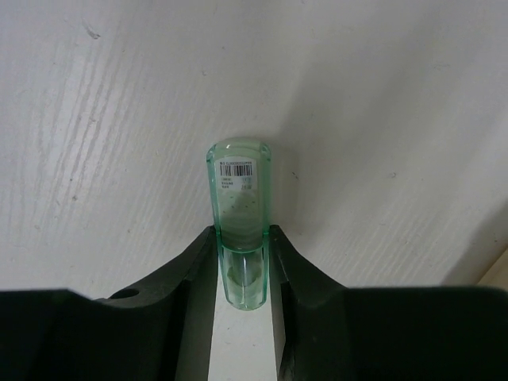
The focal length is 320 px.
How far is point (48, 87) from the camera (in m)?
0.127
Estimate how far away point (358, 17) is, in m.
0.121
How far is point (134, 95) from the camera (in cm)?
12.9
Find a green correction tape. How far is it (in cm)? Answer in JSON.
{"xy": [236, 162], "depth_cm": 12.6}
